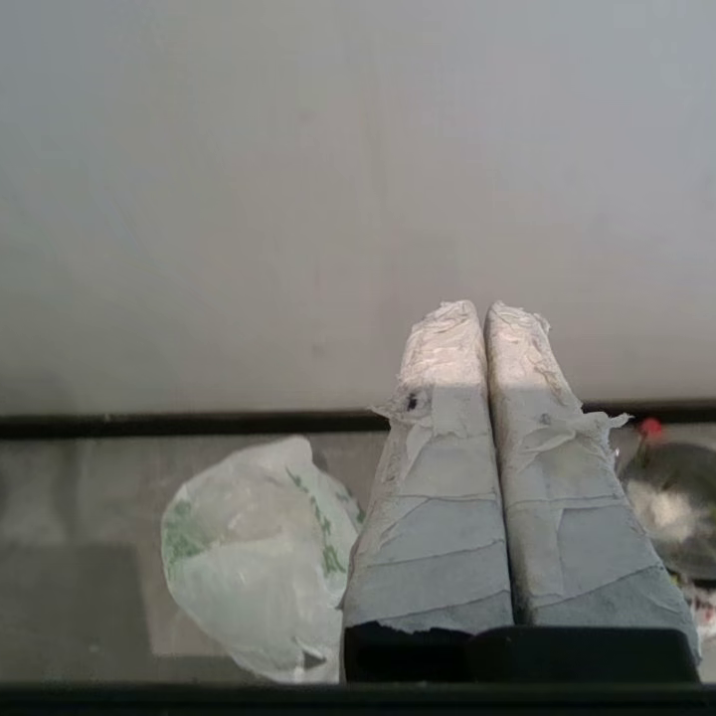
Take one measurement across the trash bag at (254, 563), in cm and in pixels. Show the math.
Physical span ≈ 22.8 cm
Endpoints: (240, 665), (273, 442)
Apparent span = √((273 − 240)² + (665 − 442)²) = 225 px
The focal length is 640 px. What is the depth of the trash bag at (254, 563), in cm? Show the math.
Depth = focal length × physical span / apparent span = 640 × 22.8 / 225 = 64.9 cm
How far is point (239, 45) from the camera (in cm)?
47.4
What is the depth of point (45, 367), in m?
0.79
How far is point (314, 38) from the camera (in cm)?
47.0
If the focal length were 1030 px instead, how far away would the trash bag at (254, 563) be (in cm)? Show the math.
Depth = focal length × physical span / apparent span = 1030 × 22.8 / 225 = 104.4 cm
